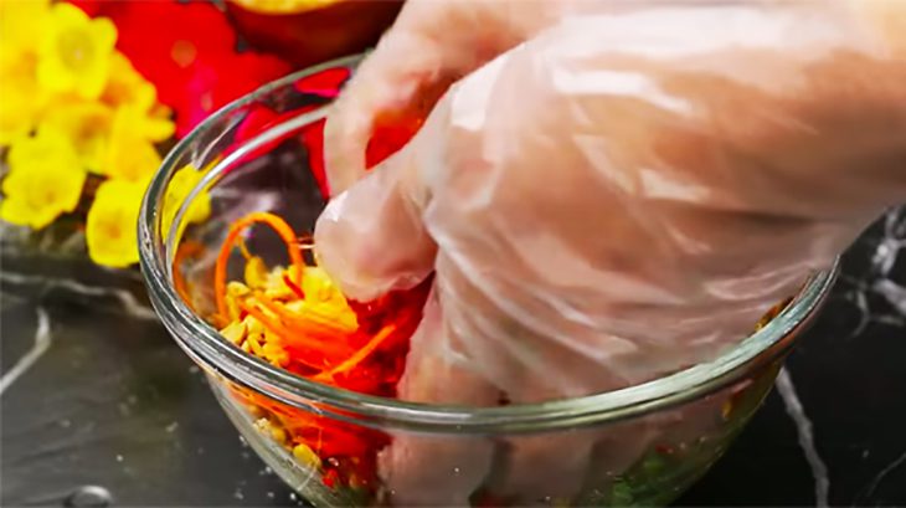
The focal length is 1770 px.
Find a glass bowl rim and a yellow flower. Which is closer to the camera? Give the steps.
Glass bowl rim: pixel (426, 412), depth: about 41.7 cm
Yellow flower: pixel (114, 224), depth: about 59.3 cm
Comparison: 41.7 < 59.3
Answer: glass bowl rim
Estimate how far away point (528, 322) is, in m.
0.409
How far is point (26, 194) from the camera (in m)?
0.607
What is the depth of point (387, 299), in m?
0.460
